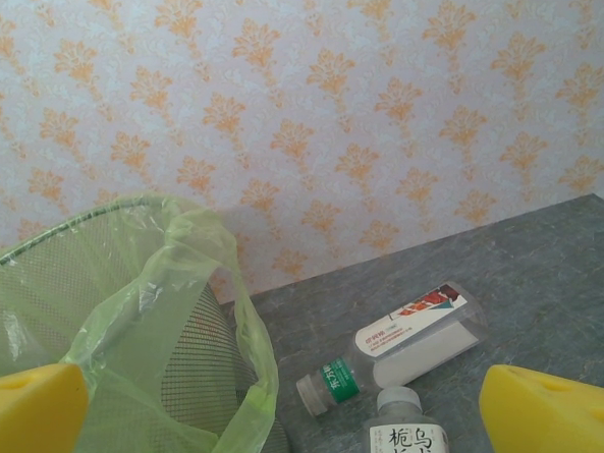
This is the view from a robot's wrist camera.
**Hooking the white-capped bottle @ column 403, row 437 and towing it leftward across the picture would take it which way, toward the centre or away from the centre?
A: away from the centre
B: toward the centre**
B: toward the centre

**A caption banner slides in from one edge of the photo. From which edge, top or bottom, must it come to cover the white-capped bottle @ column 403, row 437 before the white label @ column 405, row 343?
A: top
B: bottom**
B: bottom

